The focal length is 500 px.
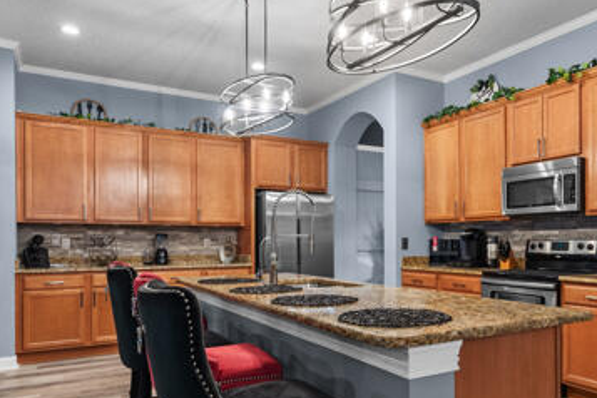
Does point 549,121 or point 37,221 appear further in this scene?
point 37,221

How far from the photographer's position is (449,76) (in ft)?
17.4

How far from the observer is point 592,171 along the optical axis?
3.44m

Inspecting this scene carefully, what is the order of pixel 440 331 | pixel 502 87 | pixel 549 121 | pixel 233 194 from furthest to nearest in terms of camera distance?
1. pixel 233 194
2. pixel 502 87
3. pixel 549 121
4. pixel 440 331

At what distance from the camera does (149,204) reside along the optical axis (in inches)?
224

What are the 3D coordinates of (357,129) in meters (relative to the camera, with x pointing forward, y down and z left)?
(6.22, -0.84, -0.75)

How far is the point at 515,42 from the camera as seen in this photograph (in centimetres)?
441

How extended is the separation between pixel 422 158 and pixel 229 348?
3.57 meters

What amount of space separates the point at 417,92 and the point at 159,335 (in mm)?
4437

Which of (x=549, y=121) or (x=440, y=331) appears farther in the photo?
(x=549, y=121)

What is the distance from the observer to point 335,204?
6.30 m

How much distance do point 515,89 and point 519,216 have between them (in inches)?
42.8

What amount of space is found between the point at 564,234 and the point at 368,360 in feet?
10.5

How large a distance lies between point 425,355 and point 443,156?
3808 mm

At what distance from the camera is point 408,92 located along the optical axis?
5175mm

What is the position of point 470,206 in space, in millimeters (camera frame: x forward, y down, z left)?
(4531, 72, -1632)

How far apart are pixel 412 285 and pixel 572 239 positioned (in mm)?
1577

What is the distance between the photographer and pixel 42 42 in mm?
4934

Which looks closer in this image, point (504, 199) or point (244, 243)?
point (504, 199)

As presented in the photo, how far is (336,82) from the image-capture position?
18.9ft

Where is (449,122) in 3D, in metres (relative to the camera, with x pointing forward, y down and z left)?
(4.82, -0.74, -1.49)

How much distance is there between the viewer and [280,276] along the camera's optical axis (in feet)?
10.9

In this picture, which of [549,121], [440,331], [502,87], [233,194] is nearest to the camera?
[440,331]
